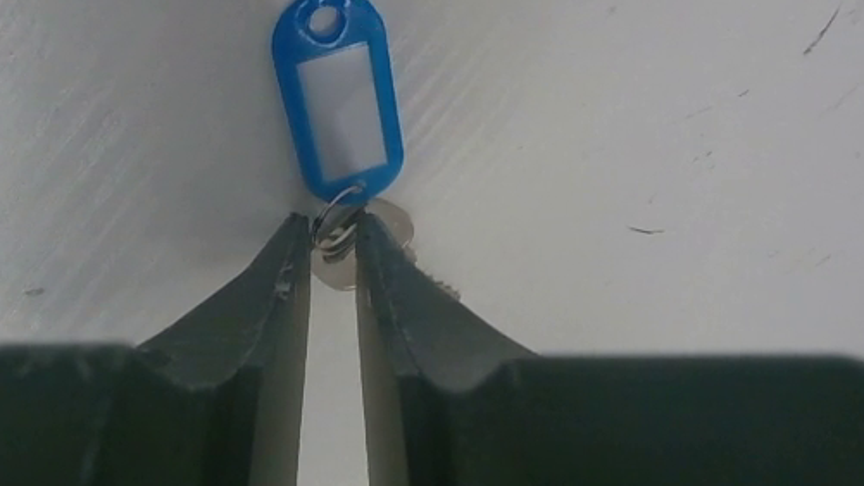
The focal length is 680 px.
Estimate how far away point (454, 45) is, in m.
0.140
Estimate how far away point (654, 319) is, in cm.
22.3
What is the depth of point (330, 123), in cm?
14.0
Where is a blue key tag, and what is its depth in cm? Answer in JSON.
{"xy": [331, 64], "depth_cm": 13.2}
